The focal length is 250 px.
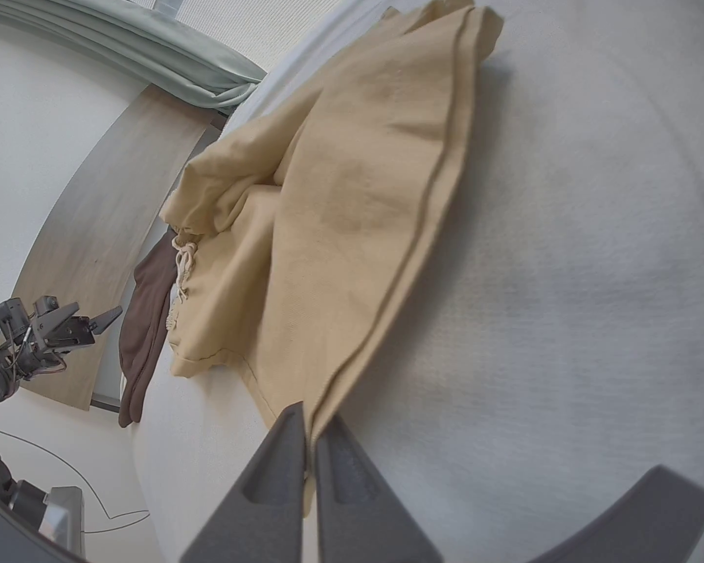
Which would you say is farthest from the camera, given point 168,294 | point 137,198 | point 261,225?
point 137,198

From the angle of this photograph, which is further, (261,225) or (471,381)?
(261,225)

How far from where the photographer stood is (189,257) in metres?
0.32

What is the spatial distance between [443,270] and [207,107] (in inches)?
54.98

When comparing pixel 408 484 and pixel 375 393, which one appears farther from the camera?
pixel 375 393

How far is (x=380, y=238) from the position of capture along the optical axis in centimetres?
8.6

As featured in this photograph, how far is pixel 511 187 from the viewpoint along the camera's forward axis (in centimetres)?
8.2

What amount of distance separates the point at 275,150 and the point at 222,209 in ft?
0.41

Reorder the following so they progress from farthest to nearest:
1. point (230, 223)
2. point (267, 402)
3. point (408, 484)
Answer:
point (230, 223), point (267, 402), point (408, 484)

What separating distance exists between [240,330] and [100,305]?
0.90 m

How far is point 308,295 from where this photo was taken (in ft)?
0.33

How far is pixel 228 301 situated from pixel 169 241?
0.44 meters

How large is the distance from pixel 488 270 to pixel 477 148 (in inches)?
2.13

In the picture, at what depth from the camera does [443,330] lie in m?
0.09

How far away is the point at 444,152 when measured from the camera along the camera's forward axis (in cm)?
7.8

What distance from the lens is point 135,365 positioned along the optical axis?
0.36 meters

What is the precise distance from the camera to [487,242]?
0.08 m

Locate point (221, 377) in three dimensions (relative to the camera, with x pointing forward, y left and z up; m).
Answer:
(0.173, 0.099, -0.075)

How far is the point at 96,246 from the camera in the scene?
615 millimetres

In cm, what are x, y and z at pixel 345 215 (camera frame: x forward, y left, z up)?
(9.3, 0.2, 2.5)

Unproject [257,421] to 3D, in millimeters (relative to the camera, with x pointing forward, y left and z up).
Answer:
(128, 52, -81)

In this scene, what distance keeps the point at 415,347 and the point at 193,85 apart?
1.40 m

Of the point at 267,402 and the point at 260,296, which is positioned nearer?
the point at 267,402
